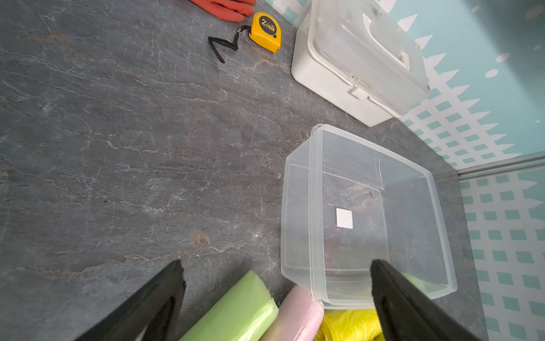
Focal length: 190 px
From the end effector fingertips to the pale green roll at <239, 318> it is fourteen centimetres.
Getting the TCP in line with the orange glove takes eight centimetres to the left and sixteen centimetres up.
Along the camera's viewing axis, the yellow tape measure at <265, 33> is thirty-four centimetres out.
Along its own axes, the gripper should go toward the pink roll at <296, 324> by two centimetres to the right and sixteen centimetres down.
